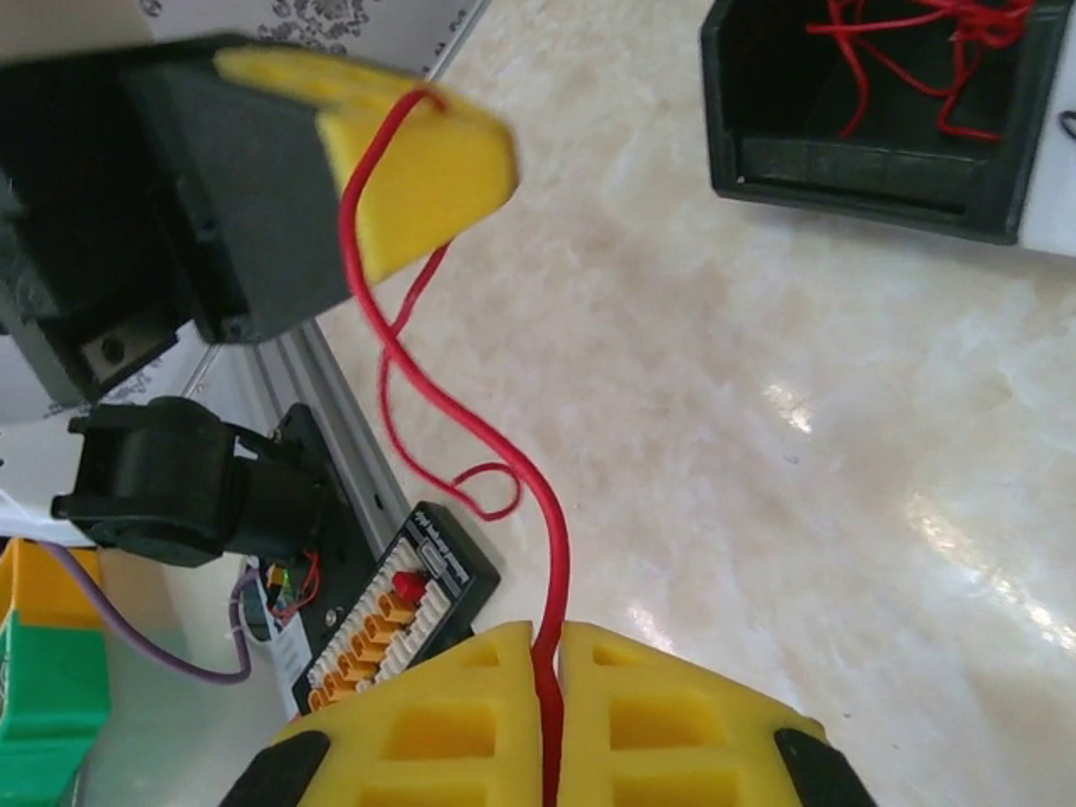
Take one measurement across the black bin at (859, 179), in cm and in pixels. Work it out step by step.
Actual span ≈ 11.7 cm
Edge pixels: (708, 121), (1043, 121)
Span in the image = 1043 - 708 = 335 px
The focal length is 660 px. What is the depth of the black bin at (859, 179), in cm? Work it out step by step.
Depth = focal length × actual span / span in the image = 660 × 11.7 / 335 = 23.1 cm
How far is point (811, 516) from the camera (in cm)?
25.2
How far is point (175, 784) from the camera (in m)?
0.496
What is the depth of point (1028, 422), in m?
0.215
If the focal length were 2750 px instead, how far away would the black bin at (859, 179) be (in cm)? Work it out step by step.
Depth = focal length × actual span / span in the image = 2750 × 11.7 / 335 = 96.0 cm
